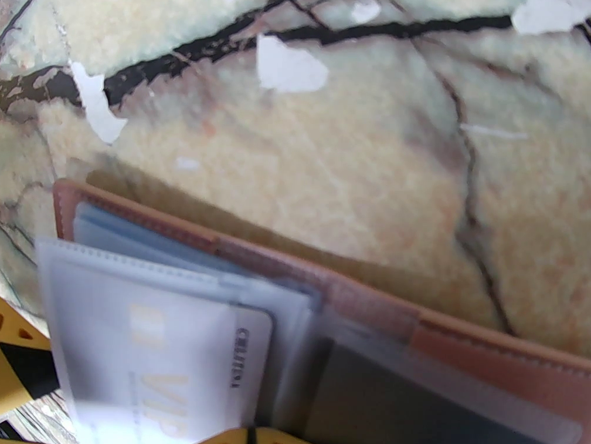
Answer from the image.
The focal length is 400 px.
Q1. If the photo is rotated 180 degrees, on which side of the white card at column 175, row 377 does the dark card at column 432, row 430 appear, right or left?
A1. left

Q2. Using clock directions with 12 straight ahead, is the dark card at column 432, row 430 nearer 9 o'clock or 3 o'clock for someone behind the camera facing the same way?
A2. 3 o'clock

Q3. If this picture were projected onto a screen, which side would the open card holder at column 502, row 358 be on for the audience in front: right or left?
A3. right

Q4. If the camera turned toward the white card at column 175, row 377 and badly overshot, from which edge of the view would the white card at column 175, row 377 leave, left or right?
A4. right

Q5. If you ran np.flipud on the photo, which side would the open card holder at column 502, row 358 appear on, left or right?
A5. right

